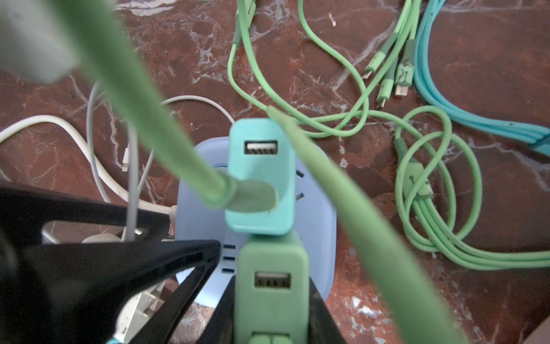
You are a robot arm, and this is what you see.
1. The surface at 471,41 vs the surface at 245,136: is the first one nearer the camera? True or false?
False
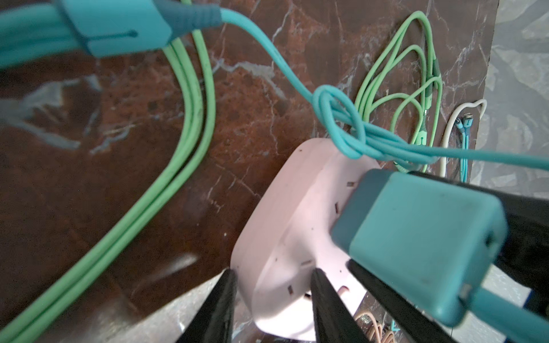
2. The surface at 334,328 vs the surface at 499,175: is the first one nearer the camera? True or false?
True
